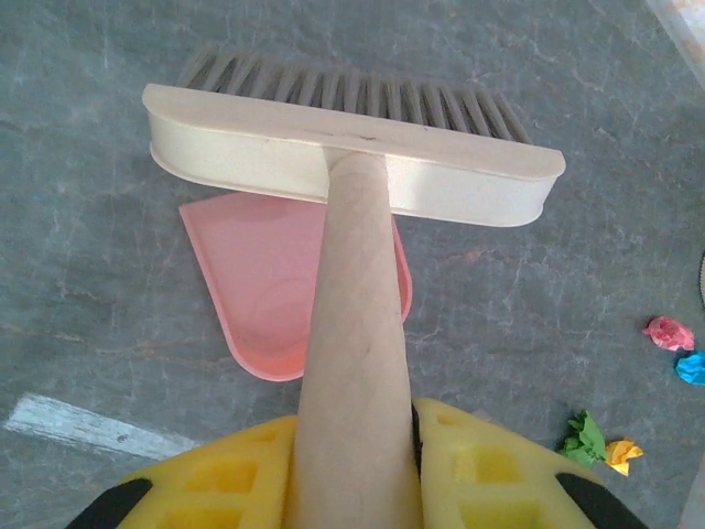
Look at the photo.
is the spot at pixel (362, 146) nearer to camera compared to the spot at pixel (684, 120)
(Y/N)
Y.
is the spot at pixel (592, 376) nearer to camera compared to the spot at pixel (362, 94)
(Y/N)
N.
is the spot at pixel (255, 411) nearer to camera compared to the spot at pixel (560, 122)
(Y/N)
Y.
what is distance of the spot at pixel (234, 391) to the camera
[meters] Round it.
0.30
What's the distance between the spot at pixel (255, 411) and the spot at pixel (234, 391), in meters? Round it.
0.02
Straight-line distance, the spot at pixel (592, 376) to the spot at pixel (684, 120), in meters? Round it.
0.33
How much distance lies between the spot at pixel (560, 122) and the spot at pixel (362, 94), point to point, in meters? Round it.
0.32
